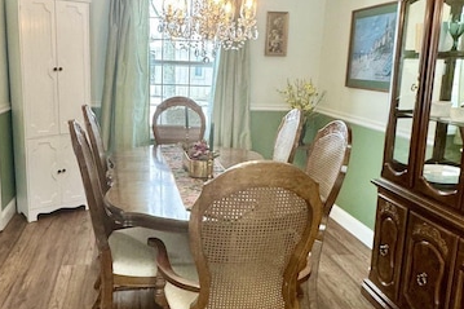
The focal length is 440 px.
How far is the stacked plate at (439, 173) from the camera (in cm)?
218.5
